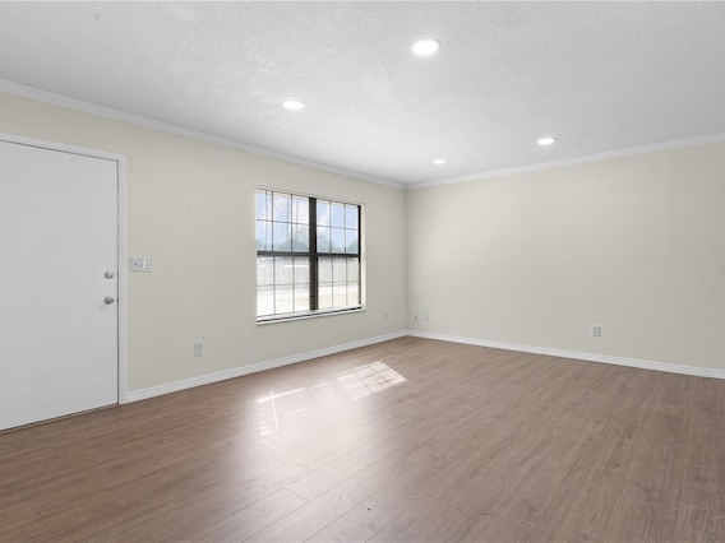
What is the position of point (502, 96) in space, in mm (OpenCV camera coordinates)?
(1104, -1389, 3175)

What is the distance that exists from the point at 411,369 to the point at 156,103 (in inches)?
144

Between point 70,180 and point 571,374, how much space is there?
202 inches

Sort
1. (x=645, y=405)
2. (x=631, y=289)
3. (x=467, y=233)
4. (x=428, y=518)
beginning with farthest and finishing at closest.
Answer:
(x=467, y=233)
(x=631, y=289)
(x=645, y=405)
(x=428, y=518)

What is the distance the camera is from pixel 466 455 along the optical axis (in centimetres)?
254

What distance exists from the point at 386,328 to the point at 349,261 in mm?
1260

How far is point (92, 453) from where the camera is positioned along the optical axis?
2.58 metres

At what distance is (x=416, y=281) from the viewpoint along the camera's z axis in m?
6.64

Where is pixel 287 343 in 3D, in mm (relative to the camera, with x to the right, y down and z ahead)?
(-912, 878, 4852)

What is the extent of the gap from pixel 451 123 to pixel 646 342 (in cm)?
341

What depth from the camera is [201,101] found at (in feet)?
10.6

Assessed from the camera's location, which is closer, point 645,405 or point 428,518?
point 428,518

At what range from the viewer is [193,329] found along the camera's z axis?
13.0 feet

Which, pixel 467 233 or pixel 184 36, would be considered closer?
pixel 184 36

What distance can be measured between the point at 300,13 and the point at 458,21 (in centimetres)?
86

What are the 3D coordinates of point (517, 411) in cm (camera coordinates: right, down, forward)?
(128, 115, 331)

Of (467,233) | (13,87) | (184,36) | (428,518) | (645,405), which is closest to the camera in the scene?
(428,518)

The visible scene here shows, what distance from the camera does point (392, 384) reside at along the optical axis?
4043 mm

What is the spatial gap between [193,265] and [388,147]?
2.47 m

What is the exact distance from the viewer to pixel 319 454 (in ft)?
8.40

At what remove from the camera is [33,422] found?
3021 mm

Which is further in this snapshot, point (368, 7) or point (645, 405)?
point (645, 405)

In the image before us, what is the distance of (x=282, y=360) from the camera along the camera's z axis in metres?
4.78
